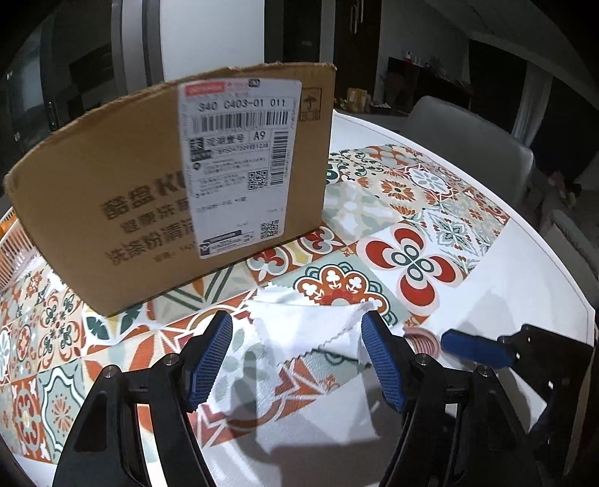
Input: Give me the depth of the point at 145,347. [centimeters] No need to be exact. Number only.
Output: 14
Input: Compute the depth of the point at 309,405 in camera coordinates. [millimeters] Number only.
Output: 122
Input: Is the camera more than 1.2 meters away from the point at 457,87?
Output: Yep
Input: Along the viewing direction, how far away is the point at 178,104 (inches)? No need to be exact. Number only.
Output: 3
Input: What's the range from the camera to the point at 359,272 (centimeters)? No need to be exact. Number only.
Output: 19
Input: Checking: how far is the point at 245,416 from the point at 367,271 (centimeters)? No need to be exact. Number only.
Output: 15
